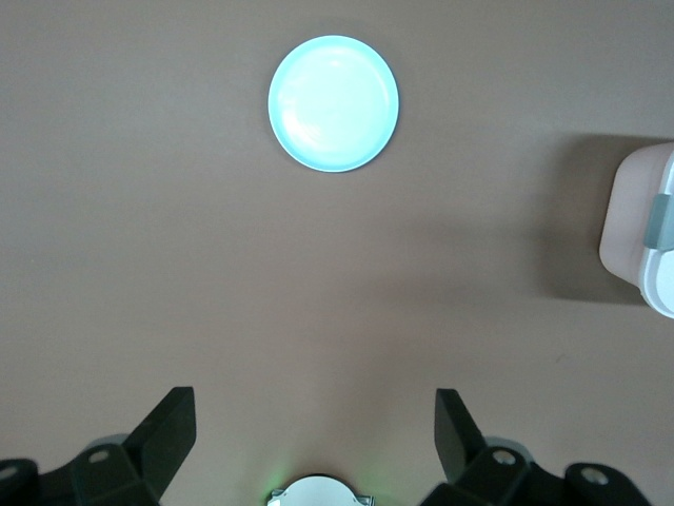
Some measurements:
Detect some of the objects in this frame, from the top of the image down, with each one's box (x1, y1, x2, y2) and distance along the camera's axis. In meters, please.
light blue plate: [269, 36, 399, 172]; 0.588 m
white plastic container: [599, 142, 674, 318]; 0.523 m

